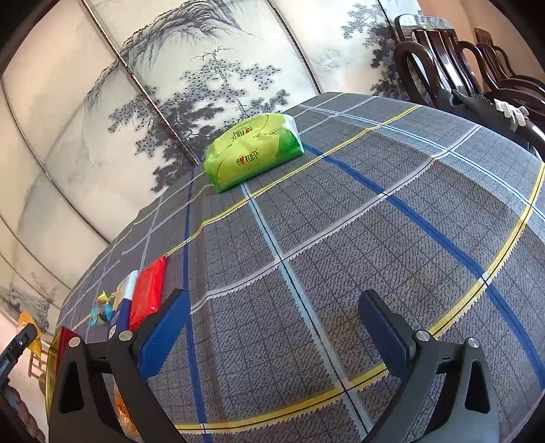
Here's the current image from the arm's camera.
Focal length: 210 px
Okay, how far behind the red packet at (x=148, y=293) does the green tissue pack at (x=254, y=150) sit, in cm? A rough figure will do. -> My estimate is 5 cm.
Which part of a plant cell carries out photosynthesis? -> The chloroplast
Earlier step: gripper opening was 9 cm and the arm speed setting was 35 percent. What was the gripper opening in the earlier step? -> The gripper opening was 9 cm.
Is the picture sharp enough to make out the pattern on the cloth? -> Yes, the cloth is well lit and its lines are clear.
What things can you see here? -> A table with a dark checked cloth, a green packet, a red packet, a few other small items, wooden chairs, a wall with tree artwork and parts of a black and blue gripper.
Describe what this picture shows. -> A gripper with blue pads reaches over a cloth-covered table that has packets and small items on it, with chairs and a decorated wall behind.
